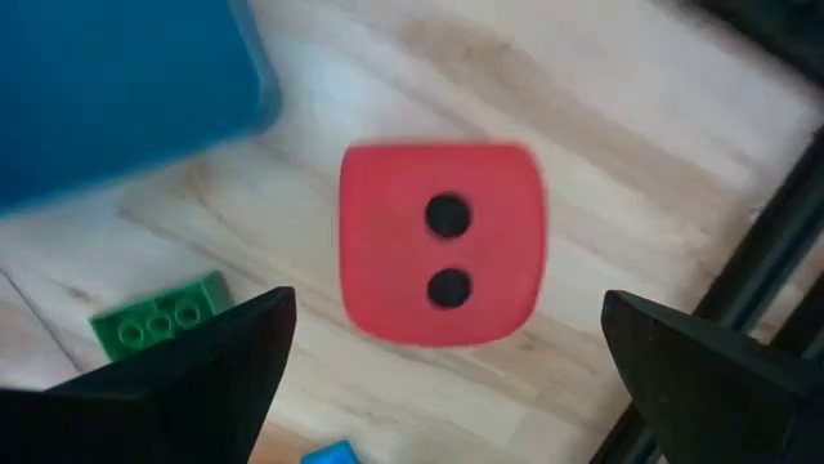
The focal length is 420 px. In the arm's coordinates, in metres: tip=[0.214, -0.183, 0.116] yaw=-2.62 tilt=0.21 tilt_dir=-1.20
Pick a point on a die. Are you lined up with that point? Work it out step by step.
Die: pixel (443, 242)
Spot straight below the gripper: (436, 265)
Offset right in the picture ≈ 0.003 m
Offset up in the picture ≈ 0.009 m
Picture right, in the arm's axes = (cos(yaw), sin(yaw)) = (cos(-2.62), sin(-2.62)) = (-0.867, -0.498)
Picture up, in the arm's axes = (-sin(yaw), cos(yaw)) = (0.498, -0.867)
Move = offset right × picture right + offset up × picture up = 0.003 × (-0.867, -0.498) + 0.009 × (0.498, -0.867) = (0.002, -0.009) m
Goal = tip + move = (0.214, -0.183) + (0.002, -0.009) = (0.216, -0.192) m
Distance to move = √(0.002² + (-0.009)²) = 0.009 m
Lined up (within 0.02 m)? 0.009 < 0.02, so yes
